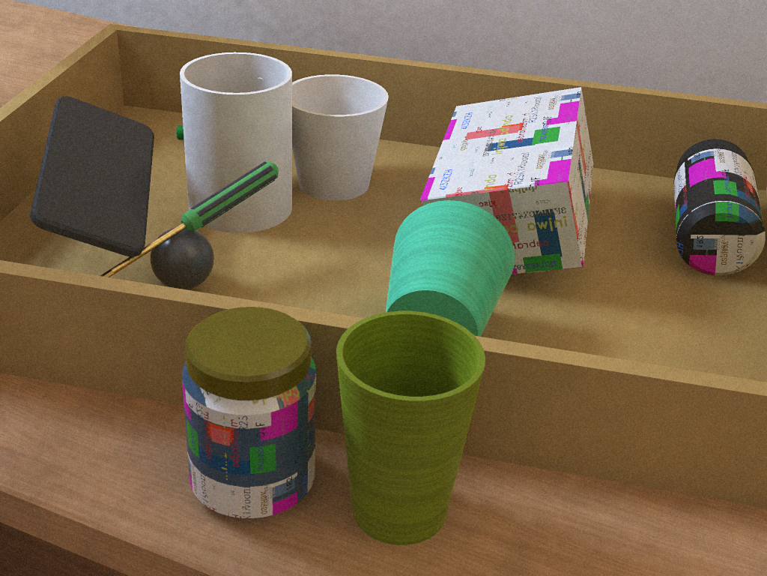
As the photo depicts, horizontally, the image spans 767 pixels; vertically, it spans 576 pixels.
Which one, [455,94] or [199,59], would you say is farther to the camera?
[455,94]

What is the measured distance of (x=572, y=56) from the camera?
3.426ft

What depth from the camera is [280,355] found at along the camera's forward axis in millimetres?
514

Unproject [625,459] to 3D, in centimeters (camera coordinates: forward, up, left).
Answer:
(57.8, -9.4, -13.3)

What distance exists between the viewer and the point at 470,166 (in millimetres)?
741

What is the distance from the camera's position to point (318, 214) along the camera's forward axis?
0.819 meters

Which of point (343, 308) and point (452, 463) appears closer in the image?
point (452, 463)

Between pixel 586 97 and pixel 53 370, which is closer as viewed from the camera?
pixel 53 370

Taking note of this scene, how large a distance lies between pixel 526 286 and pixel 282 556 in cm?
29.7

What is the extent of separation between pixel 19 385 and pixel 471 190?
0.314 meters

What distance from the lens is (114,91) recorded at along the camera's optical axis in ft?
3.112

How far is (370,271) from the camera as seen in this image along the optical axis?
754 millimetres

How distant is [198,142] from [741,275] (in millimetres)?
408

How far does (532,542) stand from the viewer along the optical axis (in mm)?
547

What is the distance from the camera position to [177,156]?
0.892 metres

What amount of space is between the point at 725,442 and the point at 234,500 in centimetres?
26.0

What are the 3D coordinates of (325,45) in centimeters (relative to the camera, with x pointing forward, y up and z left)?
(115.4, 26.6, 6.4)

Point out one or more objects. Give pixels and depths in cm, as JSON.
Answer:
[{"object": "jar", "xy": [717, 208], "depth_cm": 73.8}]
